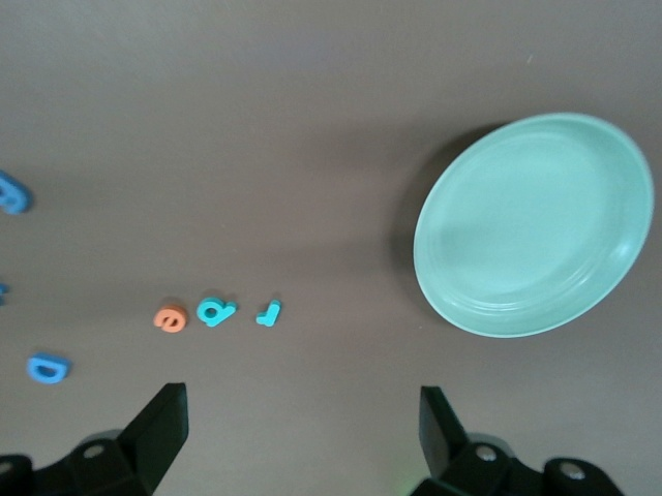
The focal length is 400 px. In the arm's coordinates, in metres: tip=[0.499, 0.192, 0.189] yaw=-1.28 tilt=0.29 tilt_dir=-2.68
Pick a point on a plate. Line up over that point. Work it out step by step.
Plate: at (533, 222)
Where the gripper would land: (306, 231)
Error right in the picture: about 0.196 m
Error up in the picture: about 0.005 m
Picture right, in the arm's axes = (cos(yaw), sin(yaw)) = (cos(-1.28), sin(-1.28)) = (0.287, -0.958)
Picture up, in the arm's axes = (-sin(yaw), cos(yaw)) = (0.958, 0.287)
Move = error right * picture right + error up * picture up = 0.196 * (0.287, -0.958) + 0.005 * (0.958, 0.287) = (0.061, -0.186) m
Goal = tip + move = (0.499, 0.192) + (0.061, -0.186) = (0.560, 0.006) m
Distance to move = sqrt(0.061^2 + (-0.186)^2) = 0.196 m
Already lined up (within 0.02 m)? 0.196 >= 0.02, so no
